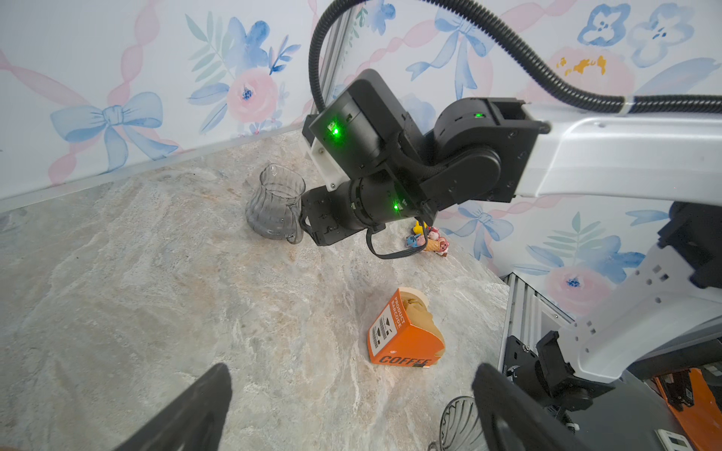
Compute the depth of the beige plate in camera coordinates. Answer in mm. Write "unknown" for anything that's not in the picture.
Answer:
unknown
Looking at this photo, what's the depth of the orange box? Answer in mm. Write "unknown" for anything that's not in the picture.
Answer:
356 mm
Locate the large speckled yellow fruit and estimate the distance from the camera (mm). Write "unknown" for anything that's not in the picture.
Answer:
unknown
